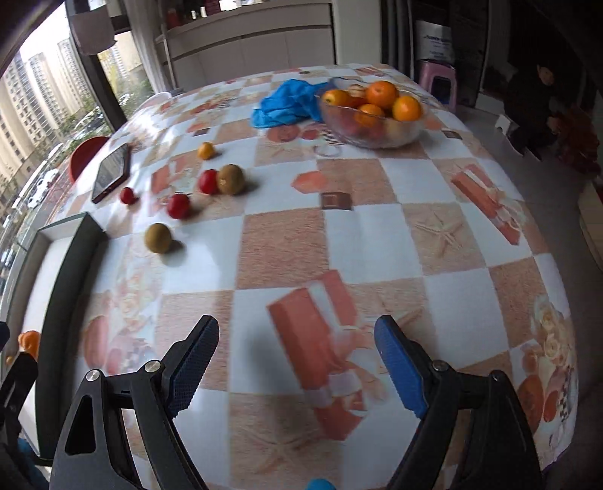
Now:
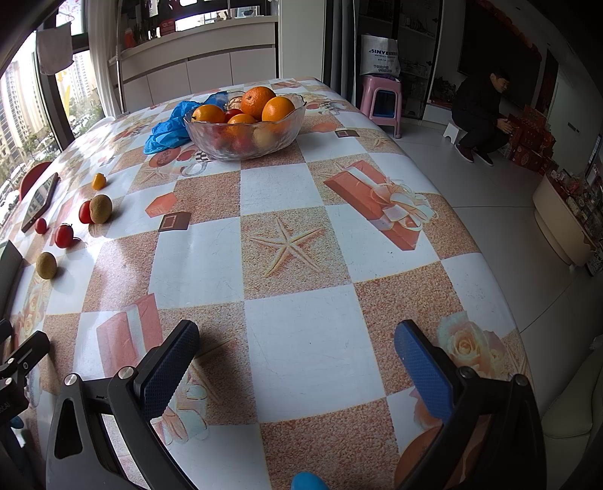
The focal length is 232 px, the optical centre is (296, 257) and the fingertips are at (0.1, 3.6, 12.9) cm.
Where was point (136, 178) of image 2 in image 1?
[260, 152]
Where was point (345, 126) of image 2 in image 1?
[448, 127]
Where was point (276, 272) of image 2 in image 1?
[440, 254]
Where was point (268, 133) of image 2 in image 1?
[399, 127]
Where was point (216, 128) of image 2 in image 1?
[353, 115]
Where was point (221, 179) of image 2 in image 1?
[364, 164]
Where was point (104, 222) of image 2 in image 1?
[235, 193]
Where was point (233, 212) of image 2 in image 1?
[392, 199]
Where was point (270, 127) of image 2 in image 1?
[404, 123]
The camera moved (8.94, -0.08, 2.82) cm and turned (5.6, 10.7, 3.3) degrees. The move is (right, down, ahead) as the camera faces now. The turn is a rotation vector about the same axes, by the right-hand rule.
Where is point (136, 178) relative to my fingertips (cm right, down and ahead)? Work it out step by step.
Same point in image 1: (260, 152)
Lens distortion: too large to triangulate
Depth by eye ~ 20.6 cm
Right of the camera ~ -18.0 cm
Down from the camera ~ -8.9 cm
From the fingertips = (right, down, depth) - fingertips = (-18.0, -8.9, 20.6) - (0.1, 3.6, 12.9) = (-18.1, -12.5, 7.7) cm
Between the fingers? no
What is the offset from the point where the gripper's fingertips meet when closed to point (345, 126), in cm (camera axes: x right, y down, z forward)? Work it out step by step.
Same point in image 1: (448, 127)
Lens distortion: too large to triangulate
Depth by eye ~ 25.4 cm
Right of the camera ~ 6.2 cm
Down from the camera ~ -16.5 cm
From the fingertips = (right, down, depth) - fingertips = (6.2, -16.5, 25.4) - (0.1, 3.6, 12.9) = (6.1, -20.1, 12.5) cm
Between the fingers? no
